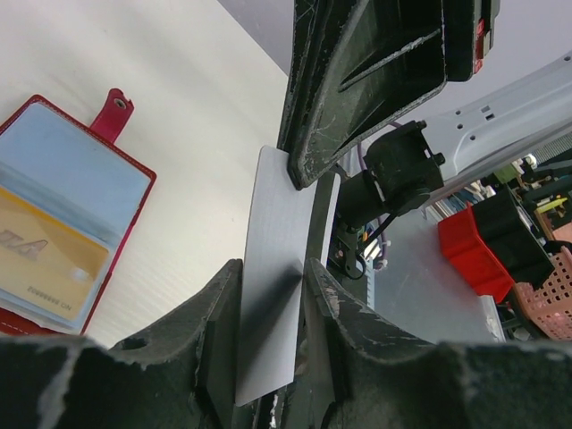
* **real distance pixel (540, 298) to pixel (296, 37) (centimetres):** 126.3
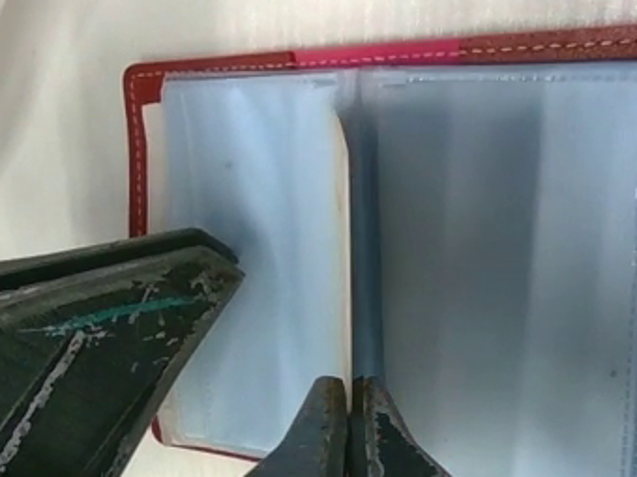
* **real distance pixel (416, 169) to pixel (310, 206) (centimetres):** 2.8
